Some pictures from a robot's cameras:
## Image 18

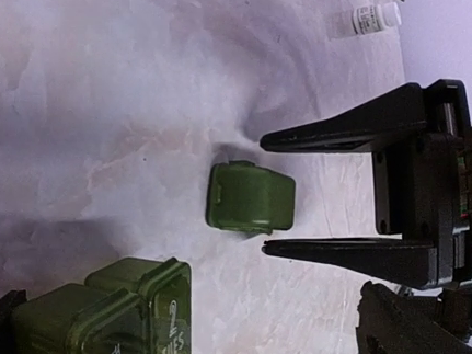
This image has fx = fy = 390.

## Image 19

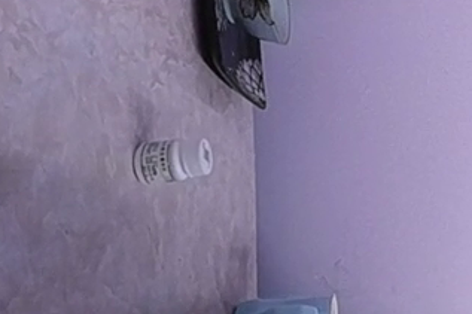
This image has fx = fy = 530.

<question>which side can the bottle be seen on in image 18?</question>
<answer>right</answer>
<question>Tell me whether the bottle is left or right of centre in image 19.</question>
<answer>left</answer>
